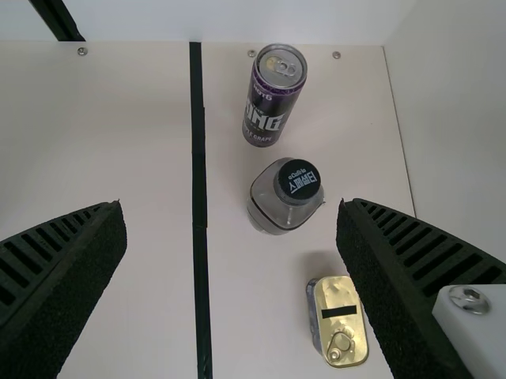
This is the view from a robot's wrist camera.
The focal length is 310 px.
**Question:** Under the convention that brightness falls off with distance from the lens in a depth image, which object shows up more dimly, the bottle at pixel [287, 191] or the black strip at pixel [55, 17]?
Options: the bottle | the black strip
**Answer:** the black strip

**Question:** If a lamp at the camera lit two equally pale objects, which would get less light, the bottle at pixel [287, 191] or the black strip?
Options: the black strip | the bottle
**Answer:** the black strip

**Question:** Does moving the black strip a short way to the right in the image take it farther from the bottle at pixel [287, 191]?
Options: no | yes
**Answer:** no

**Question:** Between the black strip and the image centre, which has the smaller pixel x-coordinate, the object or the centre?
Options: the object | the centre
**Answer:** the object

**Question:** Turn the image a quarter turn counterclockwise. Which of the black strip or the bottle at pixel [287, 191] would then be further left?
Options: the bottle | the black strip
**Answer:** the black strip

